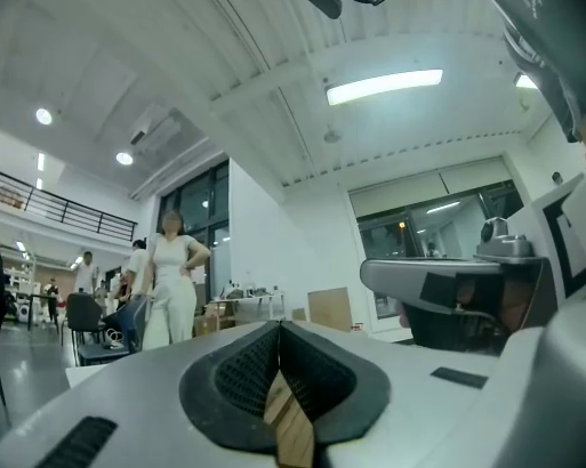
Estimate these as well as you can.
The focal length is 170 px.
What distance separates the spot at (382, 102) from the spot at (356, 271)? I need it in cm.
226.7 cm.
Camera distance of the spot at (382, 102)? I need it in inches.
64.5 in.
